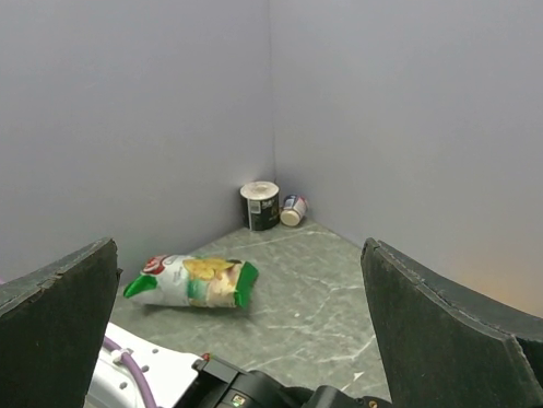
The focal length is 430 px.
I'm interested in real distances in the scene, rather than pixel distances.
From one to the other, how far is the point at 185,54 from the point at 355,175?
0.472 m

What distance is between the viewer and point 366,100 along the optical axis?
91.0 centimetres

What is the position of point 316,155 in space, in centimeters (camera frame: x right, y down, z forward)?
(11.2, -12.1, 108.8)

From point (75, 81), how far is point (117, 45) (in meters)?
0.105

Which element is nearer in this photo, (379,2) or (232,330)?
(379,2)

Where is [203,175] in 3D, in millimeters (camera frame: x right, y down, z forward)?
(-169, -71, 1065)

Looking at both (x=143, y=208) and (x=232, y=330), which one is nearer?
(x=232, y=330)

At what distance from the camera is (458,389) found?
0.081 metres

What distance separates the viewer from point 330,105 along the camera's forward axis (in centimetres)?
98.8

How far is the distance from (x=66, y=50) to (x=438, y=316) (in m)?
0.826

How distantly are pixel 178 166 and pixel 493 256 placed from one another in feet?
2.260

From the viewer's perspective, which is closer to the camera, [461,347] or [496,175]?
[461,347]

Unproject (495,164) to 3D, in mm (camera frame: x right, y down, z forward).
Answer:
(391, -69, 761)

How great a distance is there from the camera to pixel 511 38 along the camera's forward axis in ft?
2.190

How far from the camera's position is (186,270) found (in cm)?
88.0

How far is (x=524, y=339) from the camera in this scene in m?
0.065

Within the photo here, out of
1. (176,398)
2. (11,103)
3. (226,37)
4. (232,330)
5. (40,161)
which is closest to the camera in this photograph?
(176,398)

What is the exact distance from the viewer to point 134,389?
0.294 metres

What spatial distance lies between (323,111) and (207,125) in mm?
277

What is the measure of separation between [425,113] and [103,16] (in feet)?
2.058

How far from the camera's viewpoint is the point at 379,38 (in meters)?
0.834

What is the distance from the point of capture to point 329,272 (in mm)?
1019

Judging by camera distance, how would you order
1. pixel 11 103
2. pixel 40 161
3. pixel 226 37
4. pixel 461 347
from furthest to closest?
pixel 226 37 > pixel 40 161 > pixel 11 103 > pixel 461 347
